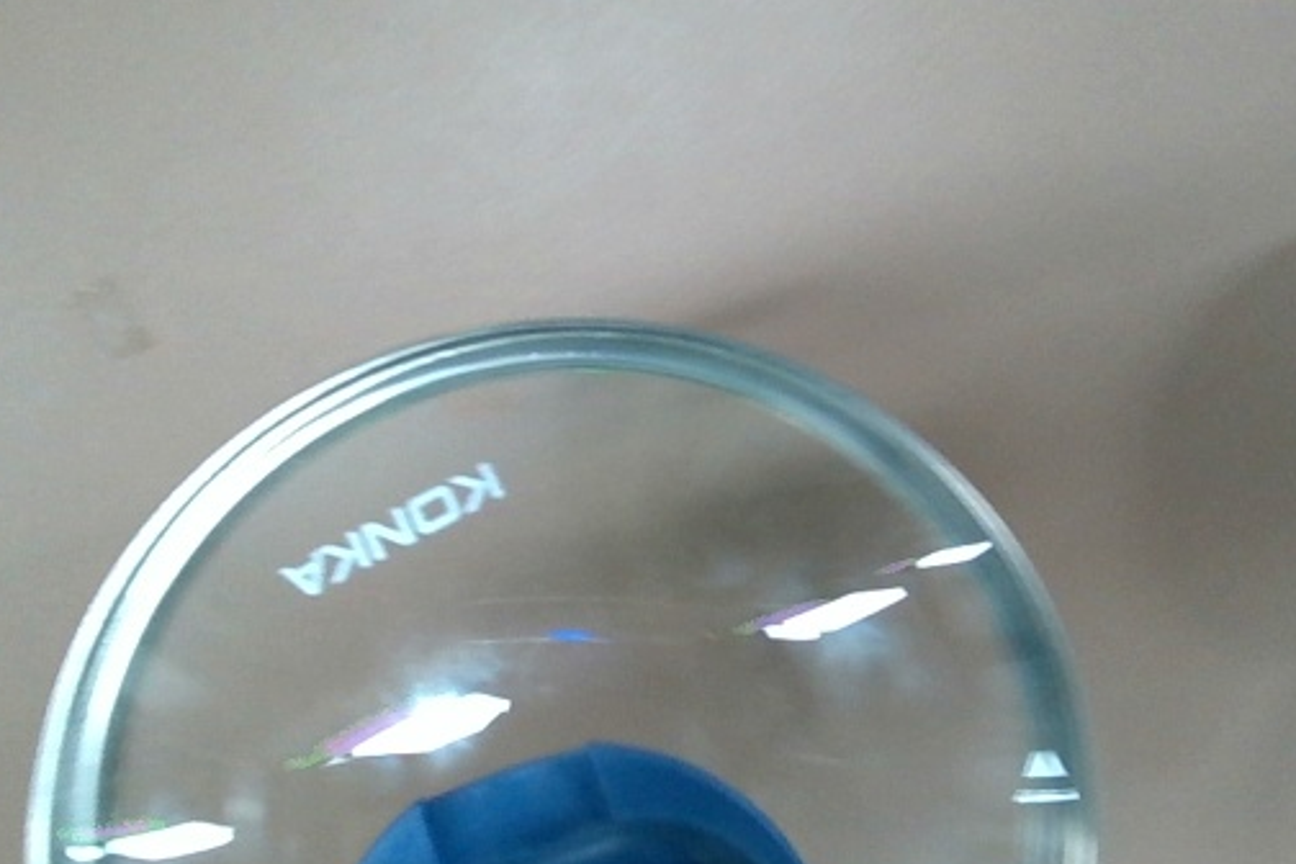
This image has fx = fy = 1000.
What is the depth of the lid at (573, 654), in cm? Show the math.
Real size ≈ 17.2 cm
Edges: (65, 661), (1060, 648)
Size in the image = √((1060 − 65)² + (661 − 648)²) = 995 px
Distance from the camera = focal length × real size / size in the image = 1000 × 17.2 / 995 = 17.3 cm
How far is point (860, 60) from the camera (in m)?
0.334
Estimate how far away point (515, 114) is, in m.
0.342
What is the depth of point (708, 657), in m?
0.181
